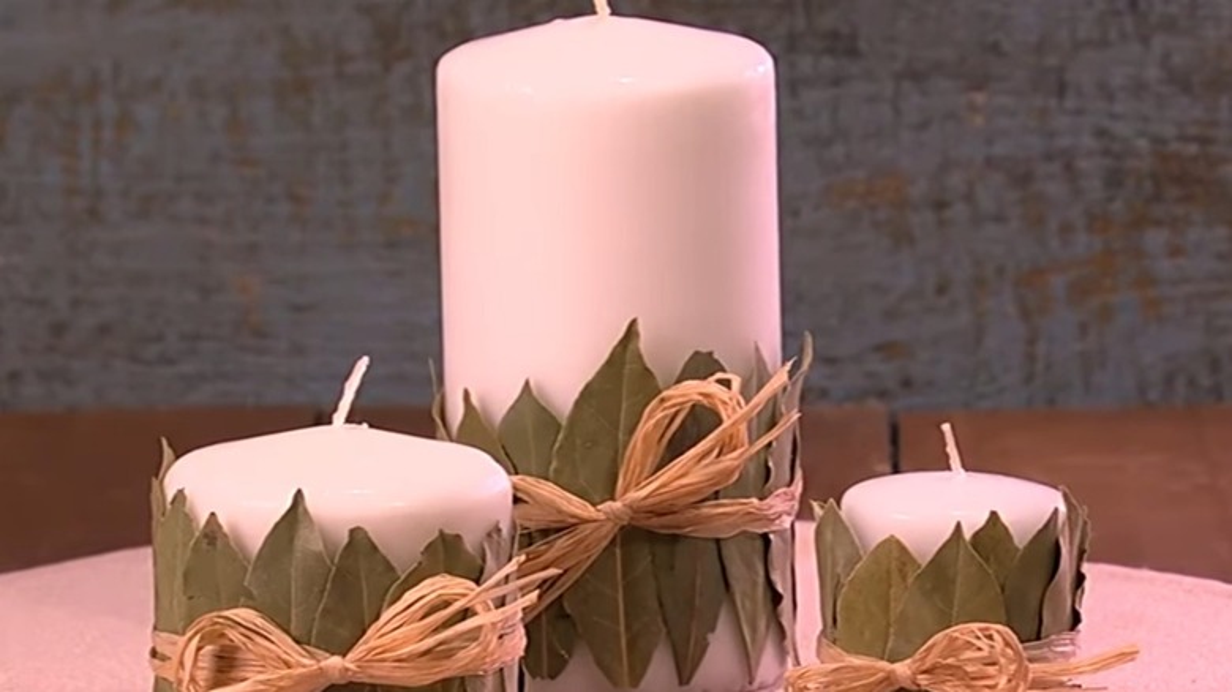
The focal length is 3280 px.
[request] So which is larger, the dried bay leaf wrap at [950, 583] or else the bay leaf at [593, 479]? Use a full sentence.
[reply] Out of the dried bay leaf wrap at [950, 583] and the bay leaf at [593, 479], the one that is bigger in person is the bay leaf.
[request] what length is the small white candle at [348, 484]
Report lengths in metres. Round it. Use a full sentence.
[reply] In real life, the small white candle at [348, 484] is about 0.07 meters long.
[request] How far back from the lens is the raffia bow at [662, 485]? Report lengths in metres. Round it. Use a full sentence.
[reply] Looking through the camera, the raffia bow at [662, 485] is about 0.70 meters away.
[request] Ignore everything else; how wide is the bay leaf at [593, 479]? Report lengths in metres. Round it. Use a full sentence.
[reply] The real width of the bay leaf at [593, 479] is roughly 0.02 meters.
